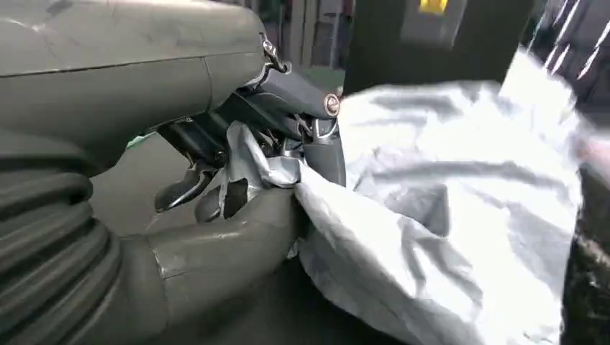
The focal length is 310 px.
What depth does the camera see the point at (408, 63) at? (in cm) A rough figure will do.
Around 29 cm
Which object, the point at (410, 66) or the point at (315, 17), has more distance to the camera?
The point at (315, 17)
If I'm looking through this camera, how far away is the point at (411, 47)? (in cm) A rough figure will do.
Around 28 cm
